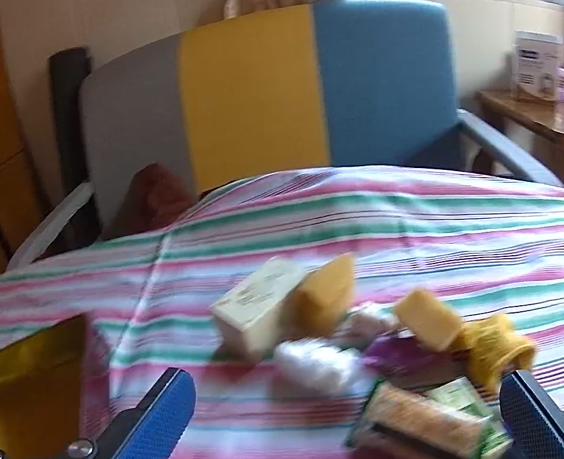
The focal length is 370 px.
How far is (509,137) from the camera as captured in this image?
3.666 feet

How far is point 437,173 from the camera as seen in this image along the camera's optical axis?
0.52 meters

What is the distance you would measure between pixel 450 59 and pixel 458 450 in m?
0.98

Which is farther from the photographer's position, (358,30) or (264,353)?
(358,30)

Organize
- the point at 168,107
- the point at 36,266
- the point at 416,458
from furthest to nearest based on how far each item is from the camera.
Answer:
the point at 168,107, the point at 36,266, the point at 416,458

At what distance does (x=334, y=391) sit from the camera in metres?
0.27

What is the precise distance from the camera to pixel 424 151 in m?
0.93

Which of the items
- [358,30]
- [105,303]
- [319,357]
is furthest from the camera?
[358,30]

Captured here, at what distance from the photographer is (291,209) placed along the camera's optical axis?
0.50 metres

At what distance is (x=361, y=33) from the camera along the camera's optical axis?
2.845 ft

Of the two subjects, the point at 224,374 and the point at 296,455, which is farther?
the point at 224,374

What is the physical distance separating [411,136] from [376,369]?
775mm

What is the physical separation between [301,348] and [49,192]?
1578mm

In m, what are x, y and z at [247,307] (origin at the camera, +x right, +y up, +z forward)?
(-0.033, -0.071, 0.332)

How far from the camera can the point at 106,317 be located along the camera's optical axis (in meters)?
0.44

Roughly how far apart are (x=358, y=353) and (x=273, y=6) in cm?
107.4

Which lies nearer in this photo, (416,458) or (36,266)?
(416,458)

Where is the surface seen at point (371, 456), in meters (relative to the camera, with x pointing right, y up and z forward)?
(0.062, -0.170, 0.230)

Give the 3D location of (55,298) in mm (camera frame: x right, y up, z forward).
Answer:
(-374, -99, 505)

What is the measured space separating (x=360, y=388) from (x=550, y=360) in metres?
0.18

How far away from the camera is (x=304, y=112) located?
36.98 inches

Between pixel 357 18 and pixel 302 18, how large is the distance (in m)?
0.15

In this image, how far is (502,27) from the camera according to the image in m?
1.02
